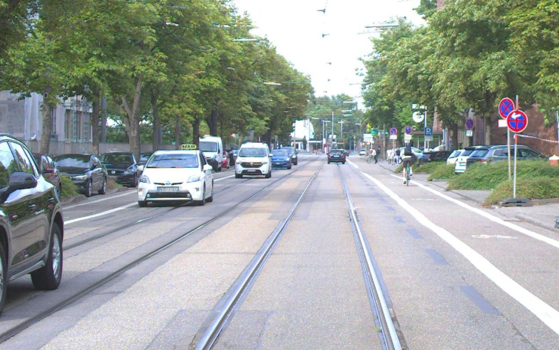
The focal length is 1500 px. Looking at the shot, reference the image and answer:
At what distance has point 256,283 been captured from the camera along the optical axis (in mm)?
16907

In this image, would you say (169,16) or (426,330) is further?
(169,16)

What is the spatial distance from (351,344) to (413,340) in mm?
610

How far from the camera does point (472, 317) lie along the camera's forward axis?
1364 centimetres

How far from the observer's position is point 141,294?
15.6 meters

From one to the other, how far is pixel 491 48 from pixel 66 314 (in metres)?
59.8

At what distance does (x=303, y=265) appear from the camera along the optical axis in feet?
63.8

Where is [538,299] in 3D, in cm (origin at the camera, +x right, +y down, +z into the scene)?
(268, 127, 1547)

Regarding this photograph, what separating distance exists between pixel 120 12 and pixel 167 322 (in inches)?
1411

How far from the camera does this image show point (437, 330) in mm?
12471

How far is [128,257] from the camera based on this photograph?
20.9 metres

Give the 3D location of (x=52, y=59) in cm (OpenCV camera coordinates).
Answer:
(-698, -354, 4664)

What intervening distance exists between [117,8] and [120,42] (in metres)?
9.69

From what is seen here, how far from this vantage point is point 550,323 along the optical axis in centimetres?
1327

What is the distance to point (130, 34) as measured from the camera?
184 feet

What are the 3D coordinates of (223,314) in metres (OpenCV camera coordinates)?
(-0.52, 1.28, 13.95)

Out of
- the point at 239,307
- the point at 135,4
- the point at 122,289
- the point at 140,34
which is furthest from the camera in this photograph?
the point at 140,34

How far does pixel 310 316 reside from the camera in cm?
1354

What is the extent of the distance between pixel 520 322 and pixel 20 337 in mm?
4378

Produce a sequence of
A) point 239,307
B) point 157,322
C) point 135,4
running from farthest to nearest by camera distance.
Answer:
1. point 135,4
2. point 239,307
3. point 157,322

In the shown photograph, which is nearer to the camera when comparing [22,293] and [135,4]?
[22,293]

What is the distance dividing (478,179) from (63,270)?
40729mm

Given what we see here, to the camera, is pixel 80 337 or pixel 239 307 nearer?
pixel 80 337
